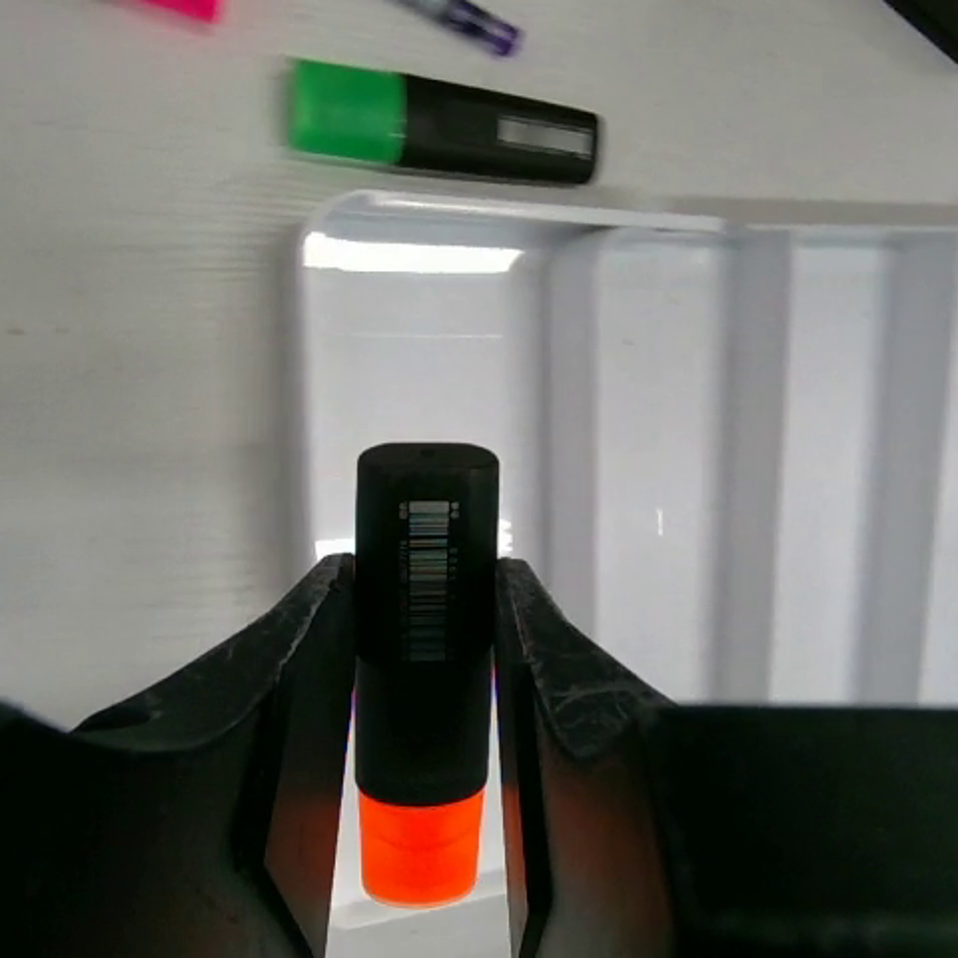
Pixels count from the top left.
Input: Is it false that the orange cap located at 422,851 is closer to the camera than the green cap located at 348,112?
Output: no
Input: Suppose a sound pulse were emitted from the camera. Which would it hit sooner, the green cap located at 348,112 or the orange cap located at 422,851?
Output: the orange cap
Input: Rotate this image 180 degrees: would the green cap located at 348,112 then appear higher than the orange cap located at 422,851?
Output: no
